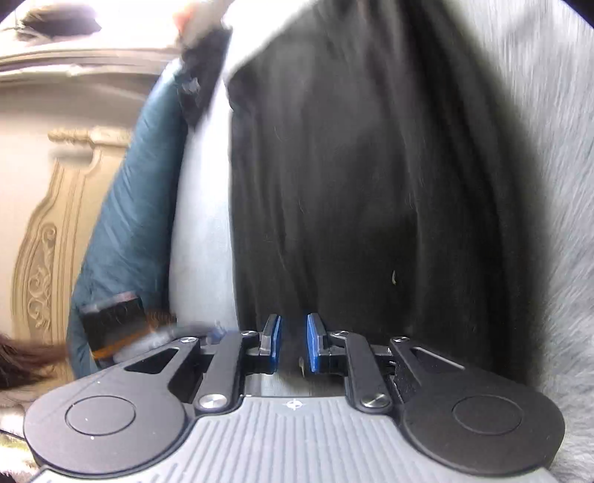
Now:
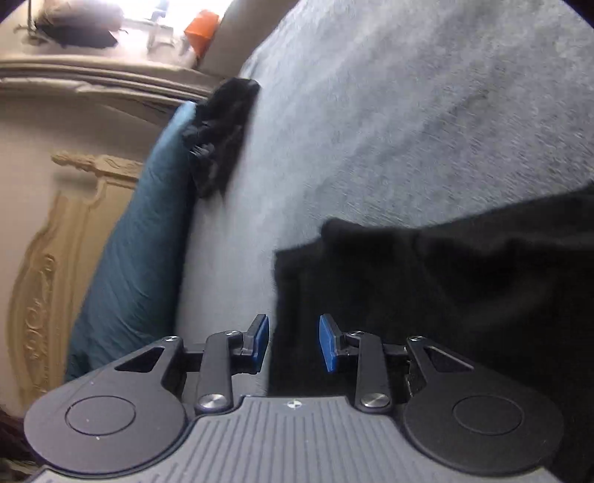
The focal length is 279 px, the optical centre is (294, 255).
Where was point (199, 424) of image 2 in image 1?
on the gripper
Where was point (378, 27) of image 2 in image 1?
out of view
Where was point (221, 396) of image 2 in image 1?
on the gripper
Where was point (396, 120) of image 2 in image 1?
out of view
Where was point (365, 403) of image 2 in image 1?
on the gripper
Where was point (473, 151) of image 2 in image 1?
out of view
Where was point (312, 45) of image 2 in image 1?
out of view
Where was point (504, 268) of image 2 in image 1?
on the gripper
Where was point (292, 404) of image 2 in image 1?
on the gripper
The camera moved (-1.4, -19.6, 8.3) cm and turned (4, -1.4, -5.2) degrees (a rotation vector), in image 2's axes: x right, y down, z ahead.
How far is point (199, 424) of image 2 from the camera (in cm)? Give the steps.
In image 1: it moves with the camera, so can't triangulate
Depth ≈ 4.9 cm
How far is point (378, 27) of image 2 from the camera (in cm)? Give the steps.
In image 1: out of view, so can't triangulate
Depth ≈ 17.5 cm
